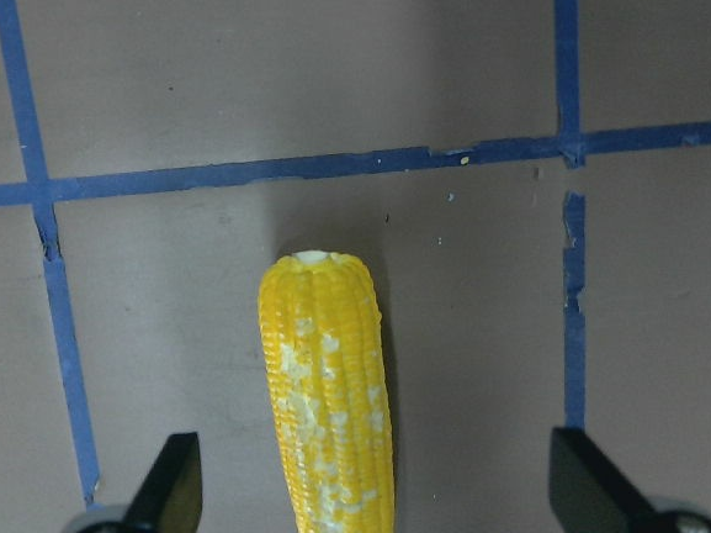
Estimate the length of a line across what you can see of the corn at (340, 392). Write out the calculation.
True size ≈ 4.7 cm
Endpoints: (271, 399), (385, 388)
Size in the image = √((385 − 271)² + (399 − 388)²) = 115 px
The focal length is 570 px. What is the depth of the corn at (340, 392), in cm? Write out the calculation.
Distance = focal length × true size ÷ size in the image = 570 × 4.7 ÷ 115 = 23.3 cm
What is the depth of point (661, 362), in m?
0.274
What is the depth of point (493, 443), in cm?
28.2
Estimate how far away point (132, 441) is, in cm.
28.3
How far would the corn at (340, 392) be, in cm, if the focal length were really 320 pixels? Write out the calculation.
Distance = focal length × true size ÷ size in the image = 320 × 4.7 ÷ 115 = 13.1 cm
